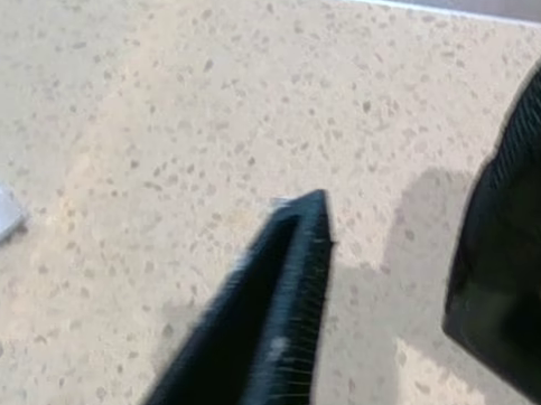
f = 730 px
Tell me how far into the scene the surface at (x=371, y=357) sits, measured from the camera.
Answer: 9.7 in
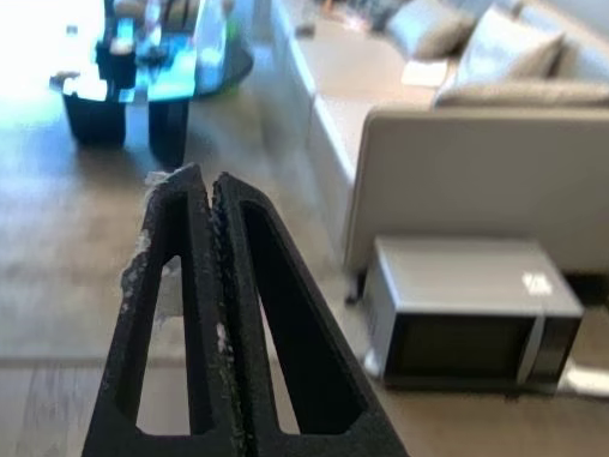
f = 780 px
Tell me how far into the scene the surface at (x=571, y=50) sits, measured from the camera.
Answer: 104.0 in
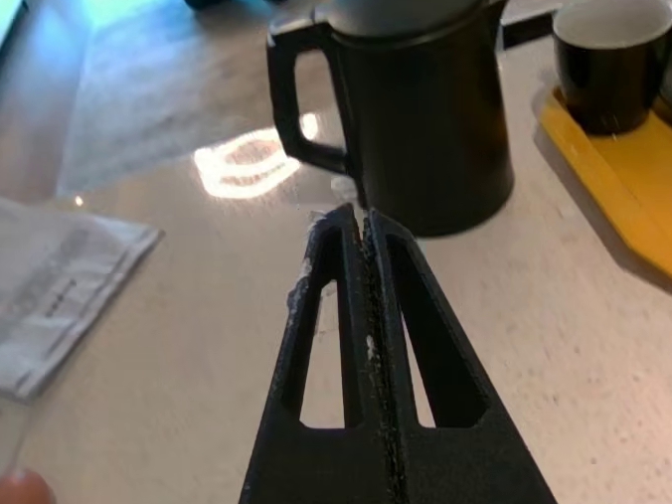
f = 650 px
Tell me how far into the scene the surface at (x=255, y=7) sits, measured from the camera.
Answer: 119.4 in
